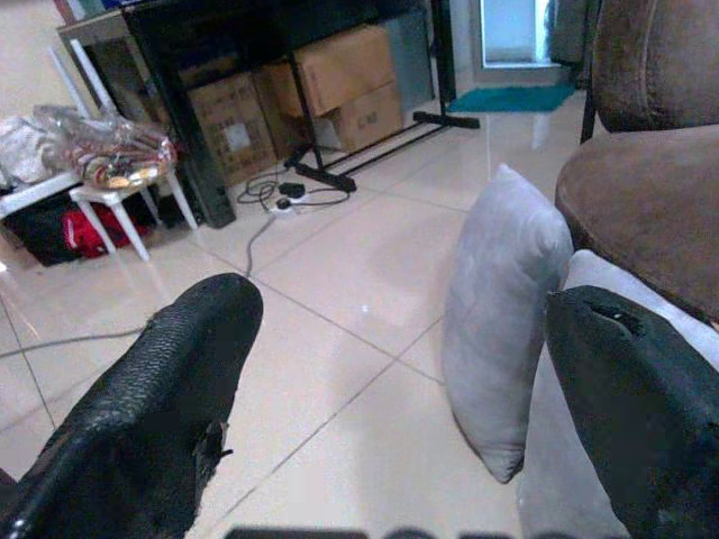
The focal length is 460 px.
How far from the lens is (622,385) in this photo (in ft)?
0.246

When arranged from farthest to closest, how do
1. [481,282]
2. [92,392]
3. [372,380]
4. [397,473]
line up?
[372,380] → [397,473] → [481,282] → [92,392]

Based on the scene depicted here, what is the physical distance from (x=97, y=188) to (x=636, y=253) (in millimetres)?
1396

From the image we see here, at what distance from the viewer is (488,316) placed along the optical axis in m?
0.573

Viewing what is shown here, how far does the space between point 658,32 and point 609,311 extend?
2.298 ft

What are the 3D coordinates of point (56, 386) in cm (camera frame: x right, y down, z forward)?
(-71.0, 26.7, 103.3)

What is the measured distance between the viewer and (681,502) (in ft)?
0.214

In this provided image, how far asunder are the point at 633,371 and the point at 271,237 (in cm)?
138.8

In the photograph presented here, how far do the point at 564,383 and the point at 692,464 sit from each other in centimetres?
3.3

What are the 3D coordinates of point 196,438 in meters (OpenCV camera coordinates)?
(-0.026, 0.026, 0.069)

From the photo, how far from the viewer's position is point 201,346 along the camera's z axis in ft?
0.233

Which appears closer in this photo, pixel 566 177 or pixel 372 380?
pixel 566 177

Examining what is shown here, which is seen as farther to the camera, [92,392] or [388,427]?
[388,427]

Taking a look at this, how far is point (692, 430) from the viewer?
0.061 metres

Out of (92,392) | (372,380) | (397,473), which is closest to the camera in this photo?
(92,392)

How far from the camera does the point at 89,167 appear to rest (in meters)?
1.291

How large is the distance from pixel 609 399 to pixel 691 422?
0.057ft

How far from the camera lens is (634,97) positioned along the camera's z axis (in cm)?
64.3

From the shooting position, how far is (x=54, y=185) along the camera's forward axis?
1.466 meters

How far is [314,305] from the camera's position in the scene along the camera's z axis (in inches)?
42.83

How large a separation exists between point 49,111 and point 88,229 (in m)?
0.369

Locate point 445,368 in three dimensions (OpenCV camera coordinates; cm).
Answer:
(12.4, 15.6, 71.9)
